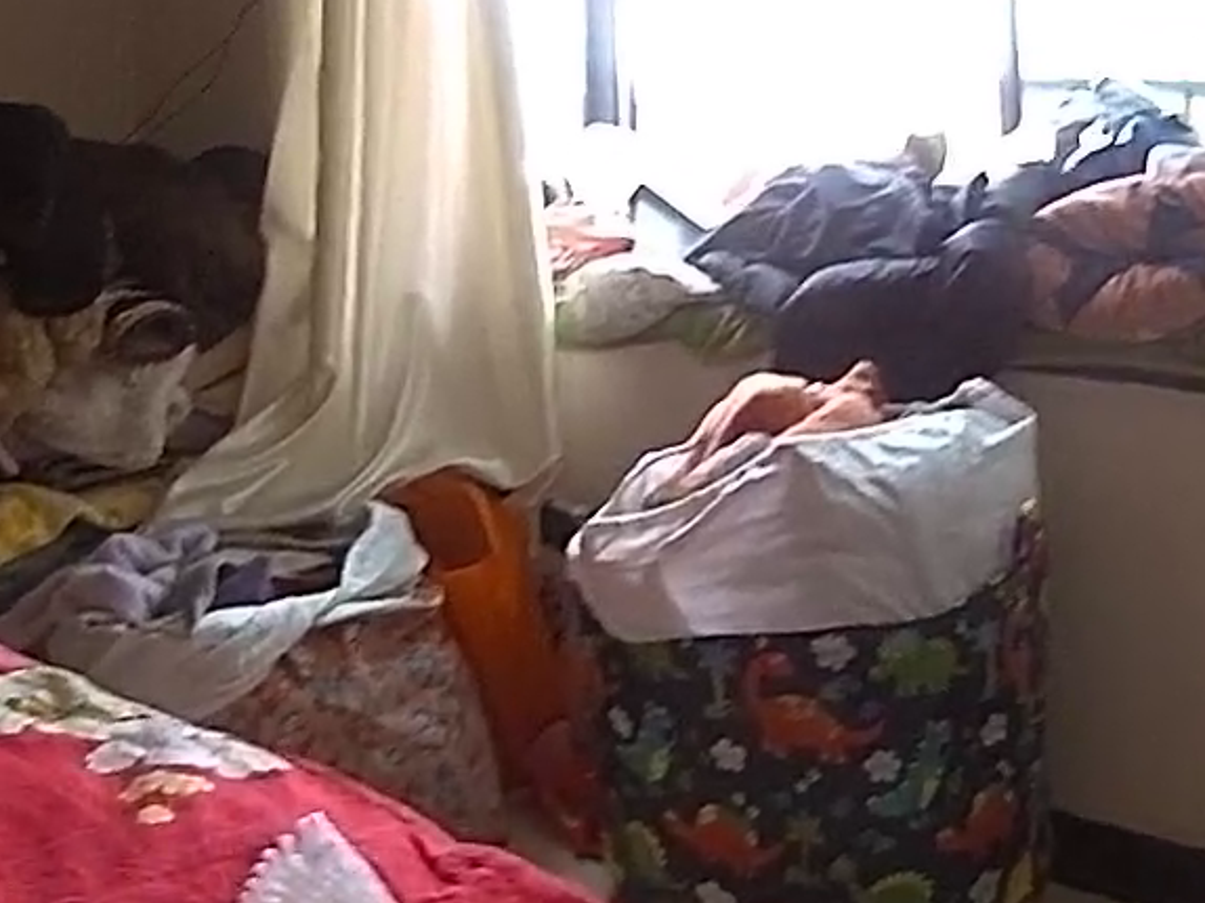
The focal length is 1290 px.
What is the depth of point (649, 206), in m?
2.137
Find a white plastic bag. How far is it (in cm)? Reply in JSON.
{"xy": [838, 528], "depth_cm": 118.3}
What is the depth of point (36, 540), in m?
1.805
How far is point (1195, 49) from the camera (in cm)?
172.4
